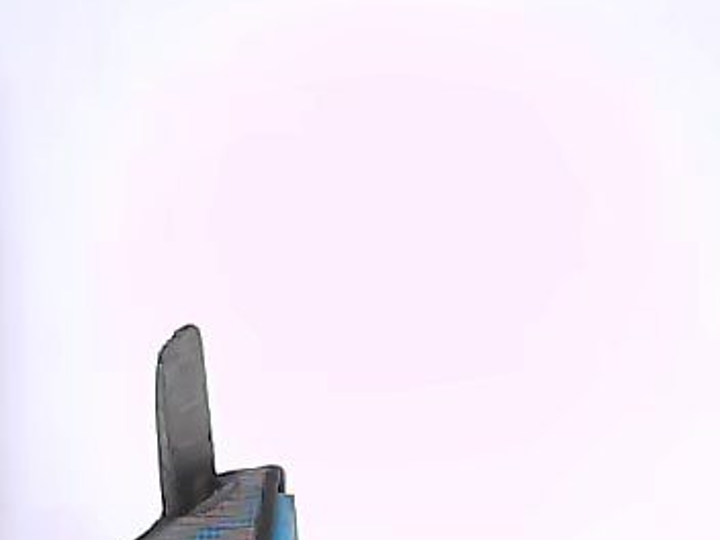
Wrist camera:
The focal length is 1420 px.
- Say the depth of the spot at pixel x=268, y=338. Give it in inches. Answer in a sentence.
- The spot at pixel x=268, y=338 lies at roughly 11.8 inches from the camera.
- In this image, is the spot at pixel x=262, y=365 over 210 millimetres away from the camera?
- Yes.
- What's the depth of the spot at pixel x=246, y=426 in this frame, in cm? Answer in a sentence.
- Relative to the camera, the spot at pixel x=246, y=426 sits at a depth of 29.2 centimetres.
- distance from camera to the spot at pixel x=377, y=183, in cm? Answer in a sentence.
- Measured from the camera, the spot at pixel x=377, y=183 is 31.1 centimetres away.
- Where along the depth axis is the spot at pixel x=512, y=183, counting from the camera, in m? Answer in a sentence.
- The estimated depth of the spot at pixel x=512, y=183 from the camera is 0.308 metres.
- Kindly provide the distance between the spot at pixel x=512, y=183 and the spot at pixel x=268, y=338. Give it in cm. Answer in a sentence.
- The estimated distance from the spot at pixel x=268, y=338 to the spot at pixel x=512, y=183 is 6.3 centimetres.
